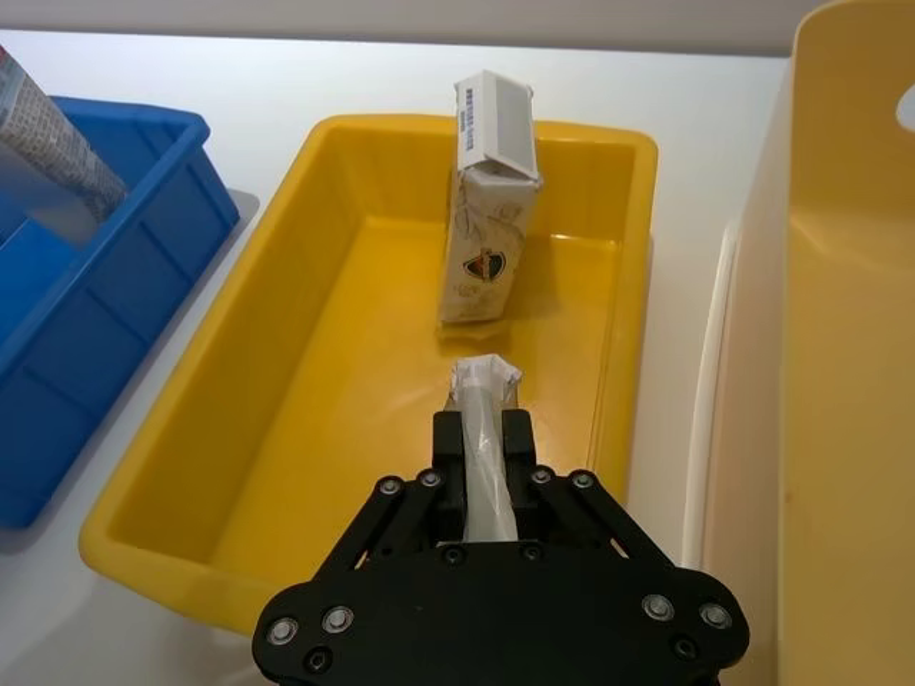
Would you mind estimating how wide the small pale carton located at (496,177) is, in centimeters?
That'd be about 3.3 cm.

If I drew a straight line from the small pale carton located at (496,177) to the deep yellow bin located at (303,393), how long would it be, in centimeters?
About 15.3 cm.

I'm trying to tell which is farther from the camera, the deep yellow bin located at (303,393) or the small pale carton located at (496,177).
The deep yellow bin, it's more distant.

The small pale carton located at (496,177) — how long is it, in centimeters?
Around 11.5 cm long.

